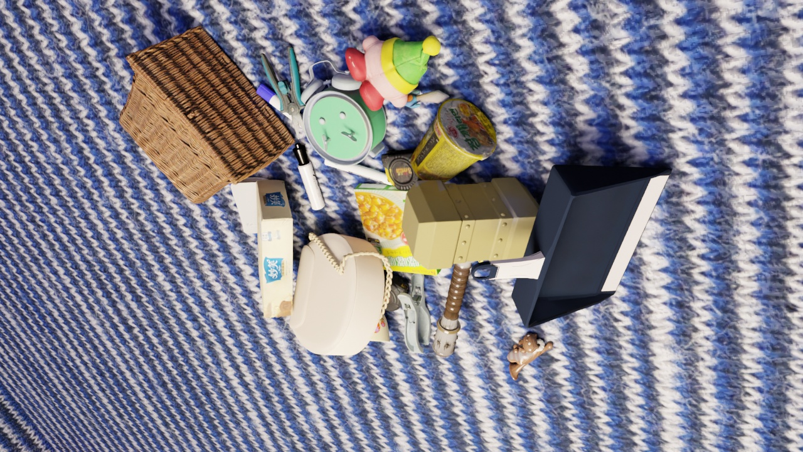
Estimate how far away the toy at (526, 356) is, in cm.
102.7
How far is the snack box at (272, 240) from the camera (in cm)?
105.4
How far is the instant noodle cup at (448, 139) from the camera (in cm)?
84.3
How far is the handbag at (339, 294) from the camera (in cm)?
102.2
